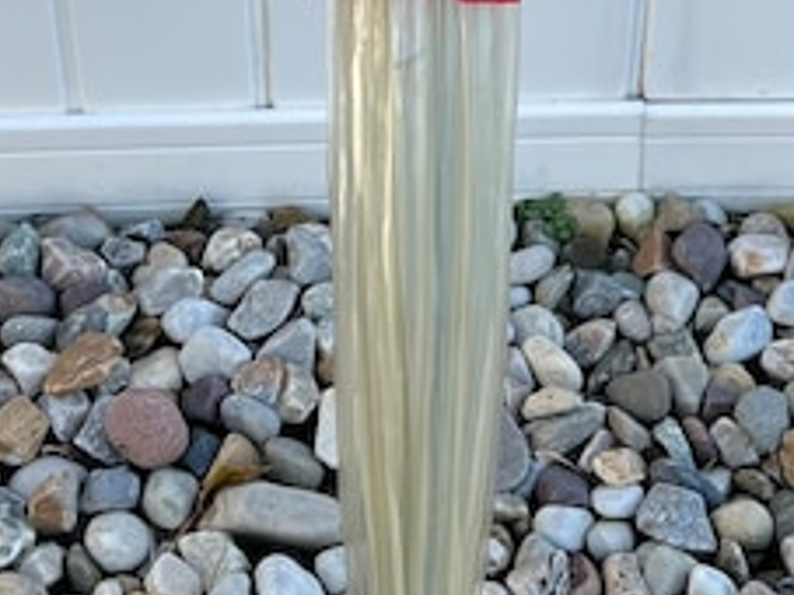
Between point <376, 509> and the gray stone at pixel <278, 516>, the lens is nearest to point <376, 509>.
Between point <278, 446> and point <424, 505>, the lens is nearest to point <424, 505>.
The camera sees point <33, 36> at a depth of 123.2 cm.
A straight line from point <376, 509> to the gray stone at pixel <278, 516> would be 17.3 cm long.
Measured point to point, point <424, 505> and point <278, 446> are 21.5 cm apart.
